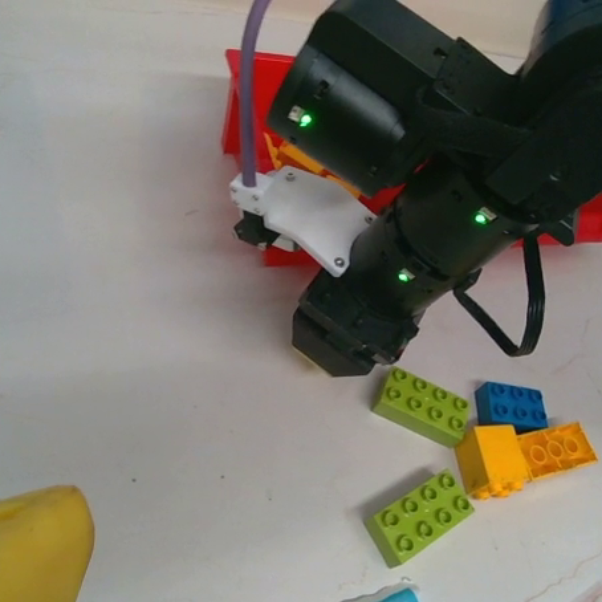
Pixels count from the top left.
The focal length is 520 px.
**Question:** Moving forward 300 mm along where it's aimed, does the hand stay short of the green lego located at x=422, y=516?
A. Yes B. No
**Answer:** B.

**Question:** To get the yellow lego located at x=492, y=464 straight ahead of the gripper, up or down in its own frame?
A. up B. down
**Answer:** B.

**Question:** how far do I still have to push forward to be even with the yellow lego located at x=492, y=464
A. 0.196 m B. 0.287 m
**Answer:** A.

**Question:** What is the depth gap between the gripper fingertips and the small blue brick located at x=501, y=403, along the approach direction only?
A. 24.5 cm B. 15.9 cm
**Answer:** A.

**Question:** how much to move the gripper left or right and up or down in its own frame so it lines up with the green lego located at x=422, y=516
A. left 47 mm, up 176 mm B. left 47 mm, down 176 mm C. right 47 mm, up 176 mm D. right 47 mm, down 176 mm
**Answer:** D.

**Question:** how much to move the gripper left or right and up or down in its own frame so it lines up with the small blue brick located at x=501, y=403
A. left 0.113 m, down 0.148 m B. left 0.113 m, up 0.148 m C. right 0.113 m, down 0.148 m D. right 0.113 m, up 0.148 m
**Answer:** C.

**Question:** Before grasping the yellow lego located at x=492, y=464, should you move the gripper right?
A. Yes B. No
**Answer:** A.

